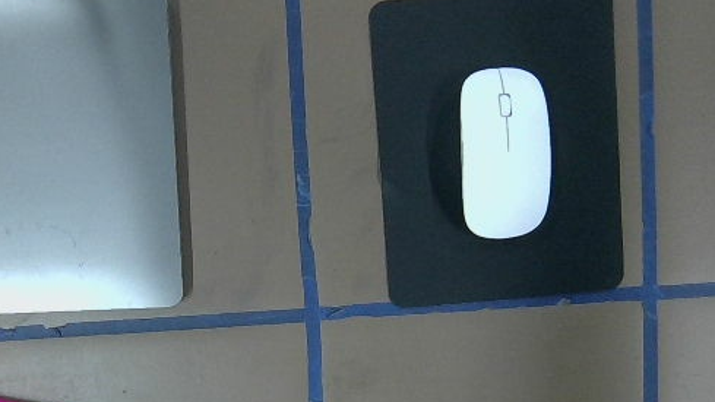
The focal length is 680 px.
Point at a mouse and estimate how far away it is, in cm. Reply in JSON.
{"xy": [503, 149], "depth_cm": 44.6}
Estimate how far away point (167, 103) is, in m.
0.46
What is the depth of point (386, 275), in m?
0.48
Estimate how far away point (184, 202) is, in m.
0.47
